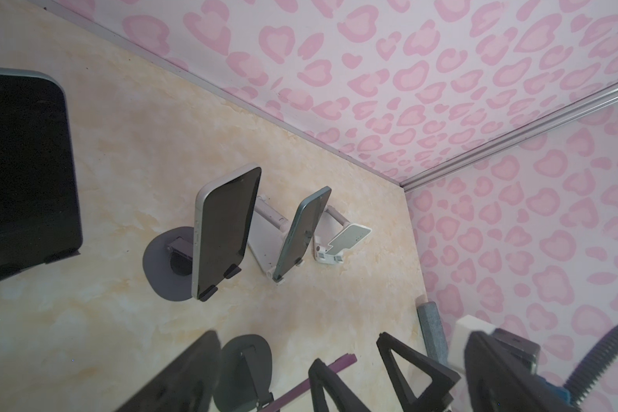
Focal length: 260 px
How far are the fingers' ends from the phone at (x=226, y=199) in mm? Tell me briefly. About 176 millimetres.
Please say whether the grey round stand at (x=166, y=270) lies to the right of the robot's hand. no
What's the spacing between the jaw tips and the white stand at (x=327, y=251) in mm? Answer in a sentence. It's 412 millimetres.
Depth to the grey round stand at (x=166, y=270), please. Report lengths in mm. Answer in a sentence. That's 312 millimetres.
